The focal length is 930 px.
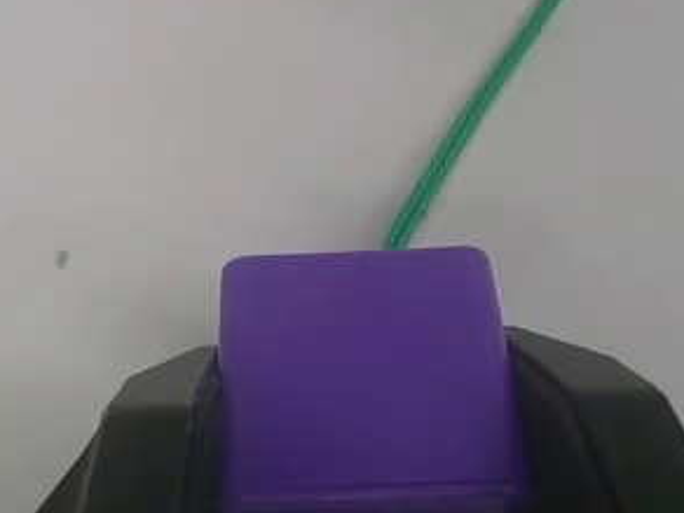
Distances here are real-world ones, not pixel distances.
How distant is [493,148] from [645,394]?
6.1cm

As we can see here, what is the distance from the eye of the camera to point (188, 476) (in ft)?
0.224

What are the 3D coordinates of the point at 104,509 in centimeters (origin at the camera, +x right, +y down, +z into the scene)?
(-1.7, 1.8, 6.4)

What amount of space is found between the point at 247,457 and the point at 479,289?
0.029 meters

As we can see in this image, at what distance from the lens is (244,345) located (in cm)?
8.9

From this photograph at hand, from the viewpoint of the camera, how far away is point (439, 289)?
9.3cm

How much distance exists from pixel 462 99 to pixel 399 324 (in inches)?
2.19

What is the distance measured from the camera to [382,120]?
13.6 cm

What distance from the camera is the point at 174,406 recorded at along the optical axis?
0.074 meters

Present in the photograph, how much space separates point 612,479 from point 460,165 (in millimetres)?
71

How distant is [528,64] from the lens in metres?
0.138

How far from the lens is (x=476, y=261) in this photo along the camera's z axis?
9.5 cm

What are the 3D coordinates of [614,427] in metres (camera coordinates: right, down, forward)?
(0.021, 0.013, 0.073)

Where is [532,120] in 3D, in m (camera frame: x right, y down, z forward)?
(0.027, -0.019, 0.134)

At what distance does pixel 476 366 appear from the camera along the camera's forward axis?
0.088 metres

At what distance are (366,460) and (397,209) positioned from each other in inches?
2.11

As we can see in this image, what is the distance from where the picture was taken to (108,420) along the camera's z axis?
0.238 ft
